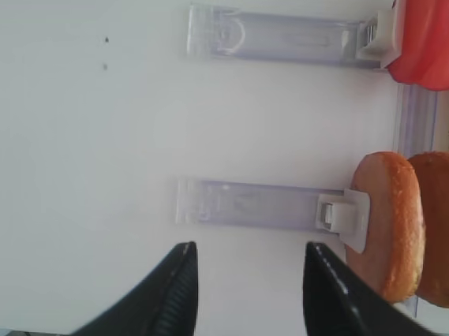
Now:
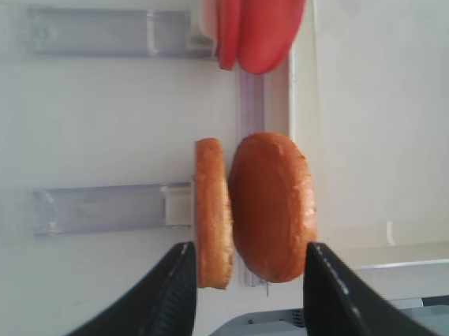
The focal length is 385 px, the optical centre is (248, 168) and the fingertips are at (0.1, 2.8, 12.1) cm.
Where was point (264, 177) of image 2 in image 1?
[447, 199]
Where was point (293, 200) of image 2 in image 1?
out of view
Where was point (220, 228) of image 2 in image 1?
[416, 247]
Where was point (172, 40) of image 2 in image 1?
[343, 49]
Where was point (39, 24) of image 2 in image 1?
[222, 26]
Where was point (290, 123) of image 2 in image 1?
out of view
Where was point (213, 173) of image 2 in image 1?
[409, 190]
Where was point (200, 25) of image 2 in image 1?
[393, 38]
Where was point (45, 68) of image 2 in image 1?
[224, 68]
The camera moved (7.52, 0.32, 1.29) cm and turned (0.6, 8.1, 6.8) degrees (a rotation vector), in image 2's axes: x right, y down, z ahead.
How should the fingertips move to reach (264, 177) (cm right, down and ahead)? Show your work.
Same point in image 1: (447, 199)
Lens distortion: small
Corrected for the turn = (447, 199) rotated by (-0.6, -8.1, -6.8) degrees = (385, 182)
Shift in x = 385 − 264 = 121 px
Pixels from centre = 385 − 248 = 137 px
Depth = (focal length × move right − pixels from centre × move ahead) ÷ shift = (385 × 7.52 − 137 × 1.29) ÷ 121 = (2895.2 − 176.73) ÷ 121 = 2718.47 ÷ 121 = 22.5 cm
Right of the camera = (x − centre x) × depth ÷ focal length = (264 − 248) × 22.5 ÷ 385 = 0.9 cm
Down from the camera = (y − centre y) × depth ÷ focal length = (177 − 168) × 22.5 ÷ 385 = 0.5 cm
From the fingertips = (right, down, depth) − fingertips = (0.9, 0.5, 22.5) − (0.1, 2.8, 12.1) = (0.8, -2.3, 10.4) cm
Between the fingers? no
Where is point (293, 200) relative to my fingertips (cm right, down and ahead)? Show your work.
Same point in image 1: out of view, so can't triangulate
Depth by eye ≈ 20.5 cm
Right of the camera = (x − centre x) × depth ÷ focal length = (293 − 248) × 20.5 ÷ 385 = 2.4 cm
Down from the camera = (y − centre y) × depth ÷ focal length = (200 − 168) × 20.5 ÷ 385 = 1.7 cm
From the fingertips = (right, down, depth) − fingertips = (2.4, 1.7, 20.5) − (0.1, 2.8, 12.1) = (2.3, -1.1, 8.4) cm
Between the fingers? no
